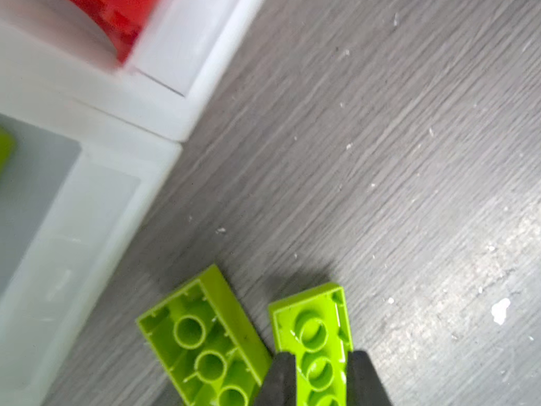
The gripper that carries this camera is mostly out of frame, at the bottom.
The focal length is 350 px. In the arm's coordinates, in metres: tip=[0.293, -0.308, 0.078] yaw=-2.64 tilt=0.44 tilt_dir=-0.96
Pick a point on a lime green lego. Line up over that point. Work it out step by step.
Lime green lego: at (314, 325)
Spot straight below the gripper: (321, 300)
Gap right in the image ≈ -0.003 m
Gap up in the image ≈ -0.010 m
Image right, in the arm's axes = (cos(yaw), sin(yaw)) = (cos(-2.64), sin(-2.64)) = (-0.877, -0.481)
Image up, in the arm's axes = (-sin(yaw), cos(yaw)) = (0.481, -0.877)
Move = gap right · image right + gap up · image up = -0.003 · (-0.877, -0.481) + (-0.010) · (0.481, -0.877) = (-0.002, 0.010) m
Goal = tip + move = (0.293, -0.308) + (-0.002, 0.010) = (0.291, -0.298) m
Distance to move = √((-0.002)² + 0.010²) = 0.010 m
Lined up to begin with (within 0.02 m)? 0.010 < 0.02, so yes
